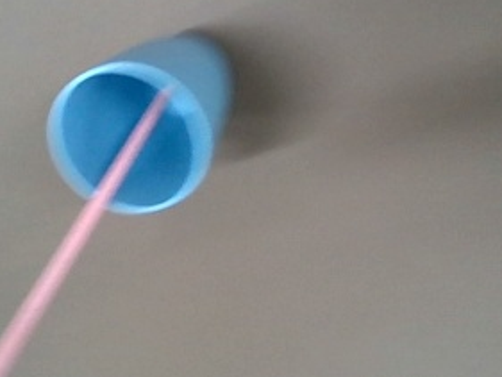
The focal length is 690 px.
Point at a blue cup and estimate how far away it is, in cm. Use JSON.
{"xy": [93, 118], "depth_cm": 37.3}
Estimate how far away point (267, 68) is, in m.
0.417
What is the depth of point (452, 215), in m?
0.426
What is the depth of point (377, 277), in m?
0.455
